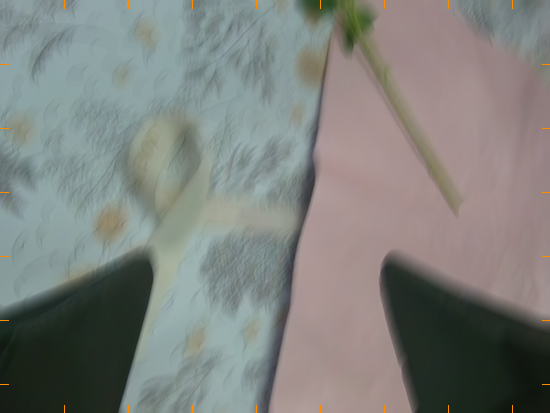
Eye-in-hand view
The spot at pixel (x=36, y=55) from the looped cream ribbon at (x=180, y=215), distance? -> ~141 millimetres
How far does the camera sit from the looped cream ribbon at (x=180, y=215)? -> ~280 millimetres
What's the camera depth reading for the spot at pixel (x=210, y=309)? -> ~292 millimetres
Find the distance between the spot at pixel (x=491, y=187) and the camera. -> ~498 millimetres
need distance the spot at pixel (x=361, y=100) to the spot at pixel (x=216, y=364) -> ~285 millimetres
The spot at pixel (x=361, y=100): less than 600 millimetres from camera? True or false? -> true
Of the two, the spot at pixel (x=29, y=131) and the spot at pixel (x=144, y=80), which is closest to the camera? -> the spot at pixel (x=29, y=131)
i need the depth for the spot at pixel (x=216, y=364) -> ~288 millimetres
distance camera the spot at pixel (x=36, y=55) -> ~256 millimetres
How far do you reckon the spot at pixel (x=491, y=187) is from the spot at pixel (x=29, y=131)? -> ~502 millimetres
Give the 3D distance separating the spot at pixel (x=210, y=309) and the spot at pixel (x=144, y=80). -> ~179 millimetres
